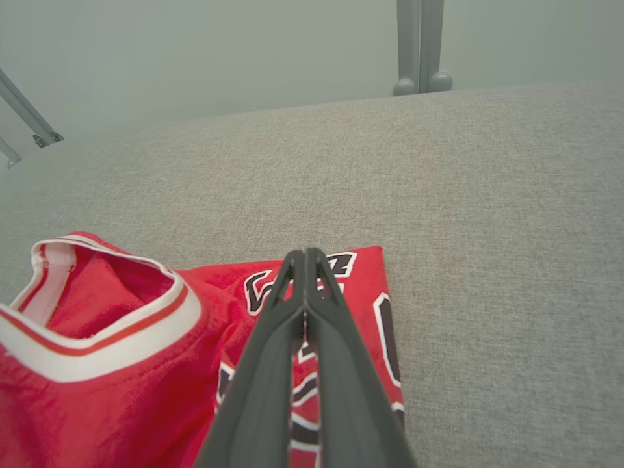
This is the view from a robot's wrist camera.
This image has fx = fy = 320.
Would you say pixel <457, 185> sits under 0.1 m away from the camera?
Answer: No
In this photo, does pixel <39, 103> lie less than 0.41 m from the point the shot was taken from?
Answer: No
what is distance of pixel <317, 156> to the camera
Answer: 0.279 m
State how much farther from the camera pixel <390, 125> is than pixel <358, 218>.
Answer: 0.068 m
How far away from the viewer does pixel <445, 428> sit?
Answer: 0.136 m
What's the range from the camera to pixel <582, 371>?
Answer: 0.142 m
